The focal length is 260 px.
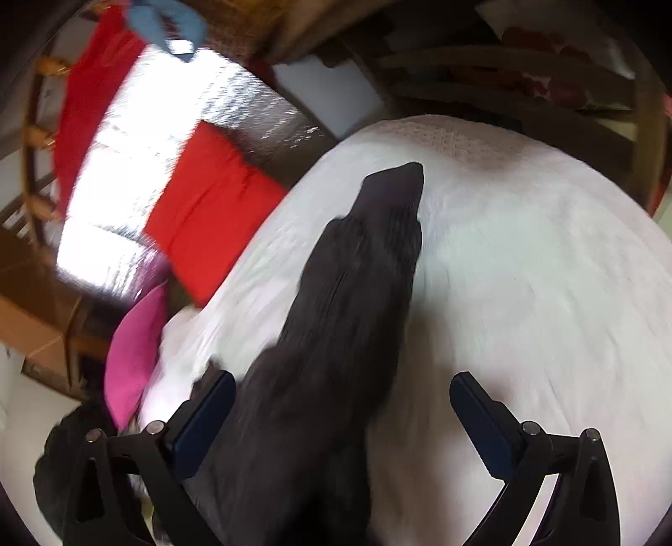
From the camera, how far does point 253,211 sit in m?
0.582

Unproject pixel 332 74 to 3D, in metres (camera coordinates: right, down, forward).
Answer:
(-0.025, -0.702, 0.592)

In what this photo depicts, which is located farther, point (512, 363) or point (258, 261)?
point (258, 261)

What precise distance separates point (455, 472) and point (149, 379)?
74.4 cm

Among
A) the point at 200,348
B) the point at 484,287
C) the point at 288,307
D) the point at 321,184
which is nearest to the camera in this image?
the point at 484,287

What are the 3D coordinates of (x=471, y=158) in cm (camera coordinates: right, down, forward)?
(15.4, -16.0, 24.2)

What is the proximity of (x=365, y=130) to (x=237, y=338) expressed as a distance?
461mm

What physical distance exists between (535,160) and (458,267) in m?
0.168

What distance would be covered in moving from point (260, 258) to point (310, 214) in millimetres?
137

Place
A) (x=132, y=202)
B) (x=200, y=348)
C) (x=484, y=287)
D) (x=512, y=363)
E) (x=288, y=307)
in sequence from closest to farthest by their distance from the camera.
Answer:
(x=512, y=363) → (x=484, y=287) → (x=288, y=307) → (x=200, y=348) → (x=132, y=202)

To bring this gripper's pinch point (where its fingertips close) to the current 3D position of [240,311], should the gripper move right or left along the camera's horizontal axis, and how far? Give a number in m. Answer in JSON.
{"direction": "left", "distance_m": 0.180}

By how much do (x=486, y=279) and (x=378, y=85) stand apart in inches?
32.61

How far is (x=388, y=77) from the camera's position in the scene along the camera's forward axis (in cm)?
60.4

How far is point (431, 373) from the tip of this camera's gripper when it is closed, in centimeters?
9.7

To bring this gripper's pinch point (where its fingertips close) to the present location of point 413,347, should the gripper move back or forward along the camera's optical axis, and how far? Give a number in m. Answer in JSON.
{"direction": "forward", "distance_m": 0.079}

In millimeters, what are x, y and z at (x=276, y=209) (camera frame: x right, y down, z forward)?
(-141, -193, 542)

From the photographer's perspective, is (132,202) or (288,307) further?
(132,202)

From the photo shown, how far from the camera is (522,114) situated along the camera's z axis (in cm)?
34.0

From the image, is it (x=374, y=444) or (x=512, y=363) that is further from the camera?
(x=374, y=444)

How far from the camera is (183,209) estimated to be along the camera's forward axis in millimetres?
623

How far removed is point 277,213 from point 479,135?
1.378 feet

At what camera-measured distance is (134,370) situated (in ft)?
1.585

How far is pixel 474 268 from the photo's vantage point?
0.199 meters

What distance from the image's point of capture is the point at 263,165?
71.8 cm

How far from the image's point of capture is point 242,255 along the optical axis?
56.4 cm

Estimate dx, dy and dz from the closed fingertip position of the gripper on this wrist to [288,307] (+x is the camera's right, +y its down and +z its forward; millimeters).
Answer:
(-70, -22, 214)

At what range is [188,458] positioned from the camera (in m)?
0.065
